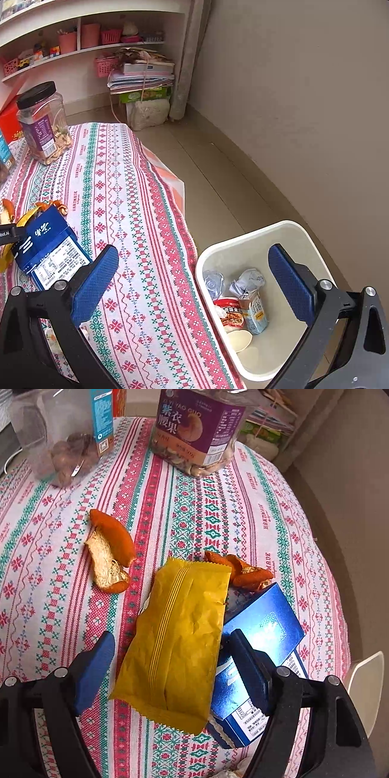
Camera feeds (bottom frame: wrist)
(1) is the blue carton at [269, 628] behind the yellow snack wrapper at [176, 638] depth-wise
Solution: yes
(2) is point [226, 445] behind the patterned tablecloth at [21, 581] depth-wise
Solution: yes
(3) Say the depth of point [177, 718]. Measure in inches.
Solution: 3.4 in
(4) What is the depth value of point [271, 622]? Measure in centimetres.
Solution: 13.6 cm
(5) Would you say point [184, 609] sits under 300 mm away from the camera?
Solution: yes
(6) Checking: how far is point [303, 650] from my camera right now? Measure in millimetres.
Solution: 180 mm
